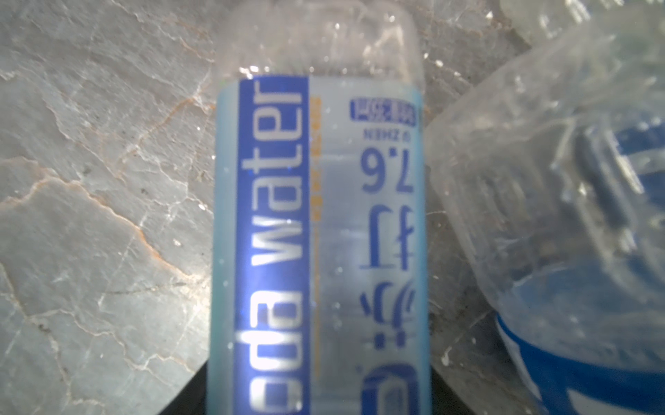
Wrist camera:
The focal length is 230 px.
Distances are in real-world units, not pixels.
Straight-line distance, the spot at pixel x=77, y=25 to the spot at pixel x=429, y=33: 17.1 centimetres.
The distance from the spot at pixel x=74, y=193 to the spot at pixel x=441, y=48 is 18.5 centimetres.
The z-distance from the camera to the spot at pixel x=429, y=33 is 11.3 centimetres.
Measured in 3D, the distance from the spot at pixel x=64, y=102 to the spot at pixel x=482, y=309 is 21.3 centimetres.
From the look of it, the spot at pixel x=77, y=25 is 11.3 centimetres from the camera.
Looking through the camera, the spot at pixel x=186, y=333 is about 10.4 centimetres away.
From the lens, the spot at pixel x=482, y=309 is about 10.3 centimetres away.
